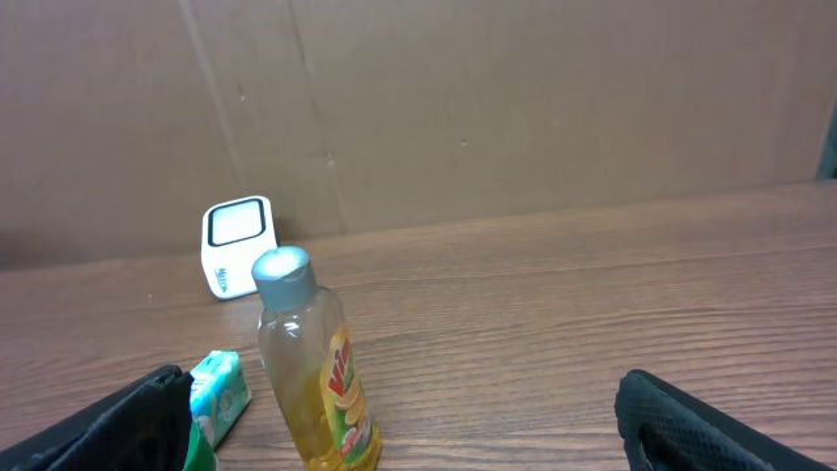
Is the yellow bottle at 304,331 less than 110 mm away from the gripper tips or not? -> no
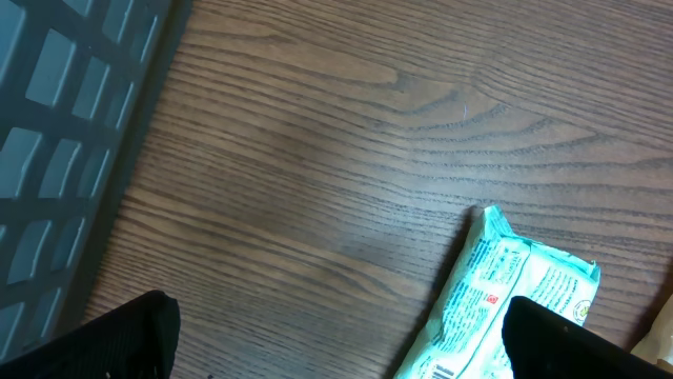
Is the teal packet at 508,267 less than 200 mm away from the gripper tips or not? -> yes
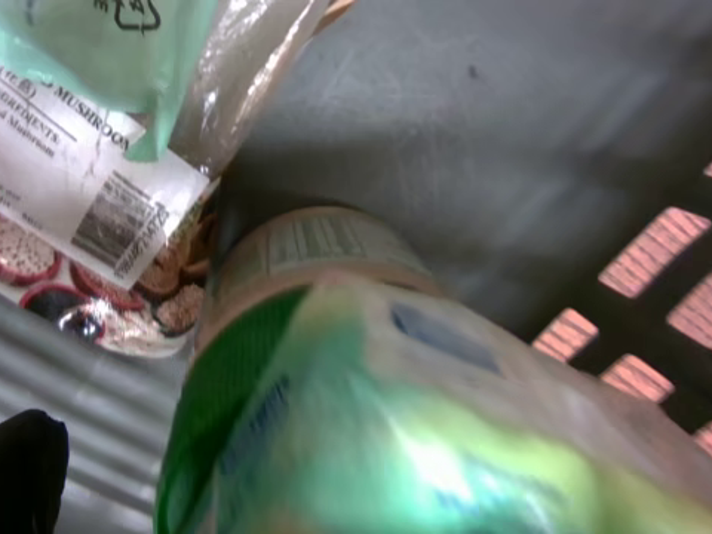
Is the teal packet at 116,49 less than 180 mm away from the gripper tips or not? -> yes
